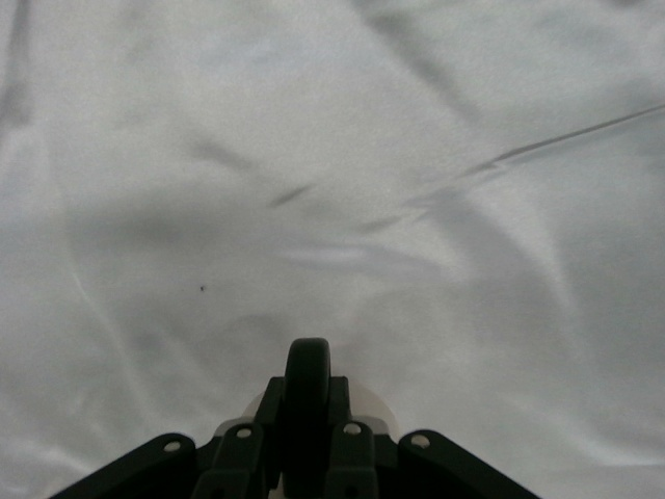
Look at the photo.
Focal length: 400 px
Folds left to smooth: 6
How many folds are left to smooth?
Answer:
There are 6 folds left to smooth.
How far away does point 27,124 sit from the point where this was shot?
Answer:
8.5 inches
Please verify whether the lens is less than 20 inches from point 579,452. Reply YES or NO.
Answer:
YES
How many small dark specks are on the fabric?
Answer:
Just one.
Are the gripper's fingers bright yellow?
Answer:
No, the gripper's fingers are black.
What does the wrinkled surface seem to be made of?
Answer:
It seems to be made of a smooth, slightly shiny fabric.
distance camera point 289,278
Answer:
8.9 inches
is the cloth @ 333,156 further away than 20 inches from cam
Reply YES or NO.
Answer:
NO
